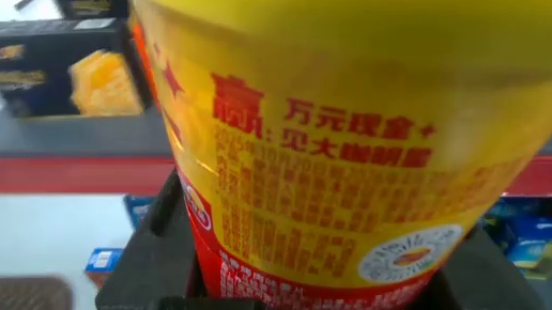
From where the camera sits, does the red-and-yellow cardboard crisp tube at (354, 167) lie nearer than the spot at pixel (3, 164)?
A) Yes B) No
A
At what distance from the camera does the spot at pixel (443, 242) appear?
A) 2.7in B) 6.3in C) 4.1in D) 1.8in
A
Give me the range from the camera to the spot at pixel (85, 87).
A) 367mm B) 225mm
A
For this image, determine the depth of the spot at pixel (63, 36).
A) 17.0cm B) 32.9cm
B
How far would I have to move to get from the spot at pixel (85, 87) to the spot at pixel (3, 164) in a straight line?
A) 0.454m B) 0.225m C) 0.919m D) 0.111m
D
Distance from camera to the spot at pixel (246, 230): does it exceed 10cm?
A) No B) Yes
A
